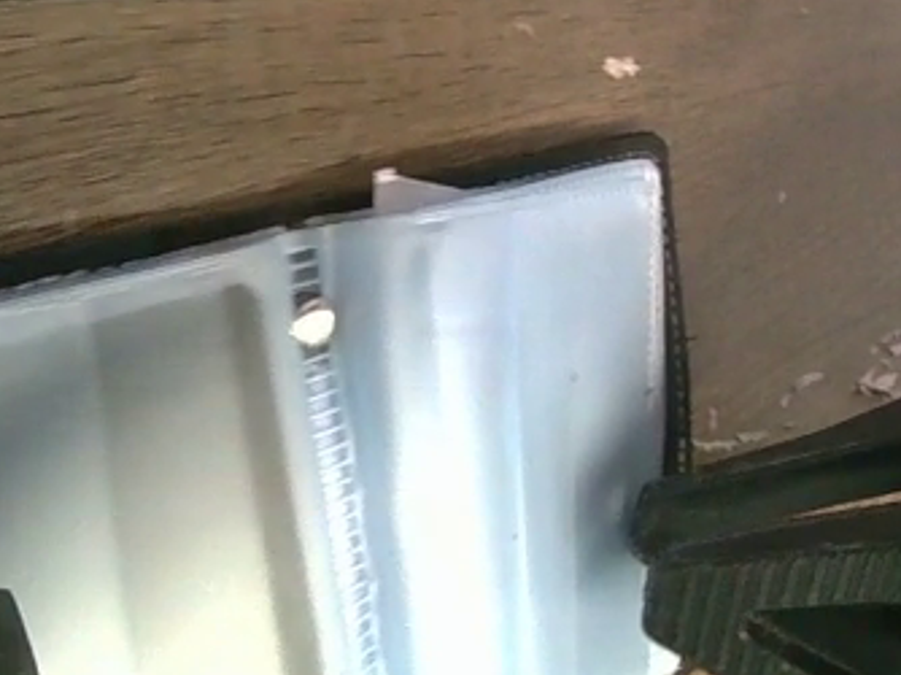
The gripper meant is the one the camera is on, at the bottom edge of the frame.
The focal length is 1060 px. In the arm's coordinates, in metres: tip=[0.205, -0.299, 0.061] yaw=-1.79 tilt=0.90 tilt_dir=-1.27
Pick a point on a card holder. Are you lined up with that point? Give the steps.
Card holder: at (325, 579)
Going straight down, the gripper lands at: (247, 553)
Offset right in the picture: about 0.012 m
Offset up in the picture: about -0.007 m
Picture right, in the arm's axes = (cos(yaw), sin(yaw)) = (cos(-1.79), sin(-1.79)) = (-0.217, -0.976)
Picture up, in the arm's axes = (-sin(yaw), cos(yaw)) = (0.976, -0.217)
Move = offset right * picture right + offset up * picture up = 0.012 * (-0.217, -0.976) + (-0.007) * (0.976, -0.217) = (-0.009, -0.010) m
Goal = tip + move = (0.205, -0.299) + (-0.009, -0.010) = (0.196, -0.309) m
Distance to move = sqrt((-0.009)^2 + (-0.010)^2) = 0.013 m
Lined up (within 0.02 m)? 0.013 < 0.02, so yes
